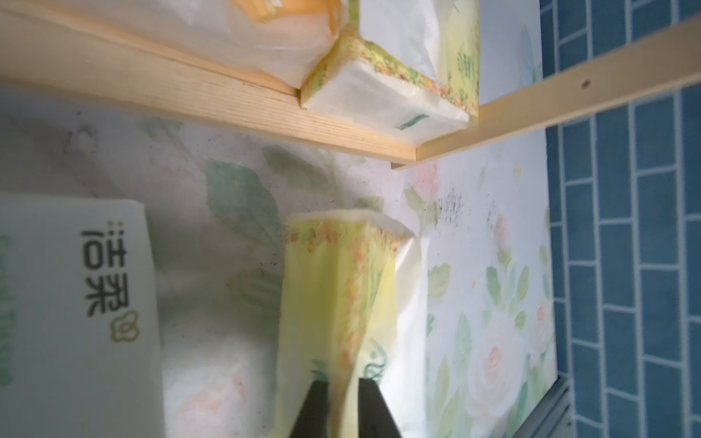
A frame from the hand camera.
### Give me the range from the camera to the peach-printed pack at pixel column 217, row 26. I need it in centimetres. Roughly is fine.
Looks like 9 centimeters.

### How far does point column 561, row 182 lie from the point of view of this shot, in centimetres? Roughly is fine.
It's 47 centimeters away.

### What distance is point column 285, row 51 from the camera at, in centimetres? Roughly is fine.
That's 10 centimeters.

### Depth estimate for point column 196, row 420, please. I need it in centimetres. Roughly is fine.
The depth is 12 centimeters.

